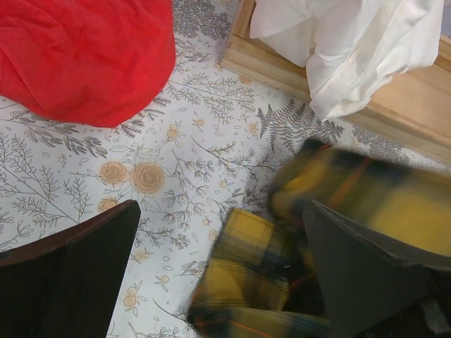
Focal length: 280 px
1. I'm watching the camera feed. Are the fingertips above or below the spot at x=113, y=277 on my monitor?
above
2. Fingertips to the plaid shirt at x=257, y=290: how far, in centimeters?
21.1
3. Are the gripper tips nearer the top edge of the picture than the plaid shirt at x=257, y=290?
yep
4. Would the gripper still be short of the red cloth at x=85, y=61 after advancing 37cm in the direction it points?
nope
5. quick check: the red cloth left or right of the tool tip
left
